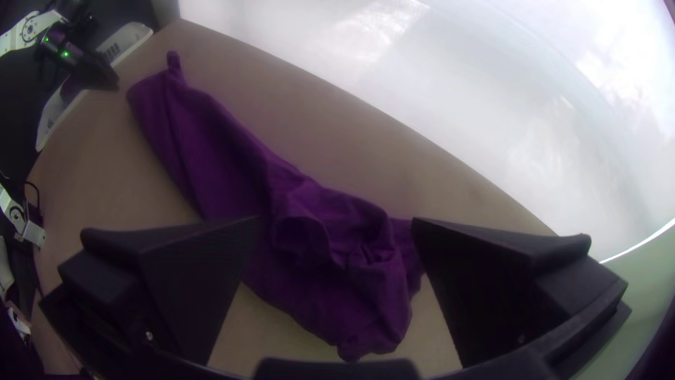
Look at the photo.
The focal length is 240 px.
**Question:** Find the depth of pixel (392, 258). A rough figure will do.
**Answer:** 0.21m

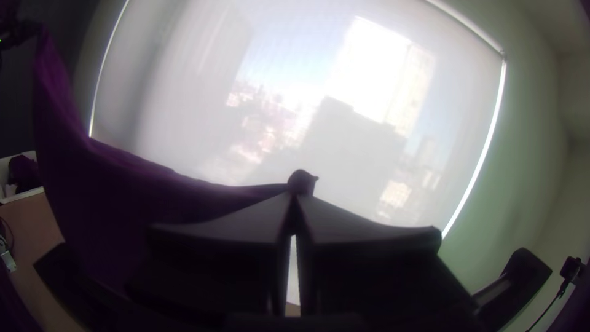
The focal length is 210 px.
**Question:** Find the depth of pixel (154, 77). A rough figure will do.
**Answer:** 0.70m

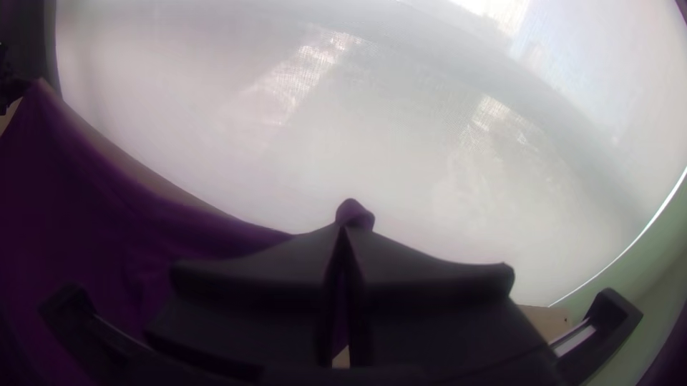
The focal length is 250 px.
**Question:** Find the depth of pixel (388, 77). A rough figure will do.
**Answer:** 0.22m

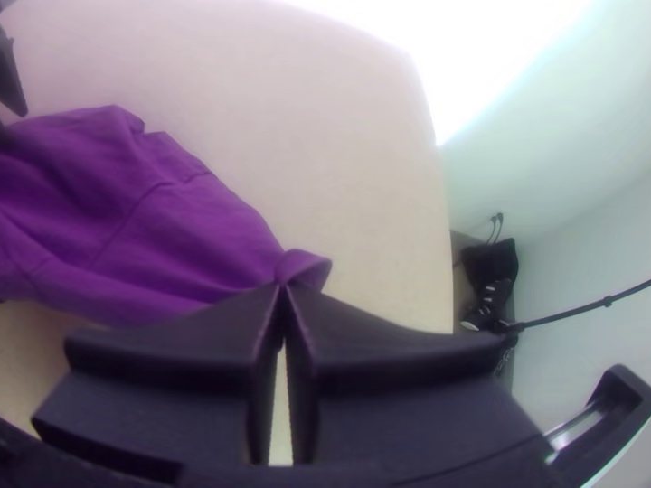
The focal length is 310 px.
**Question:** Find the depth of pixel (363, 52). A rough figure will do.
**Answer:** 0.43m

